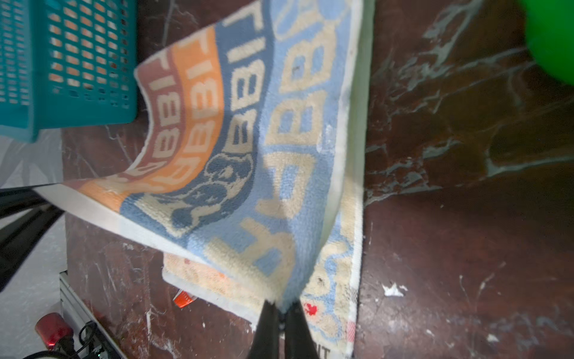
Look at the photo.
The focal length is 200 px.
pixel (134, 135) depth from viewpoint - 0.302 m.
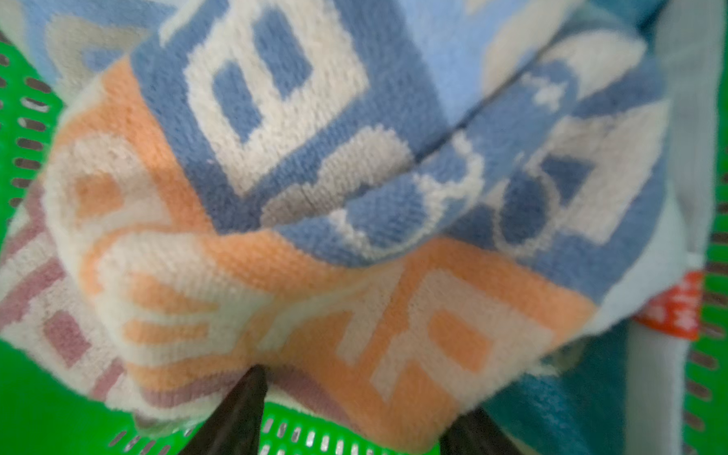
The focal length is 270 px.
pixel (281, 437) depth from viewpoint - 0.132 m.
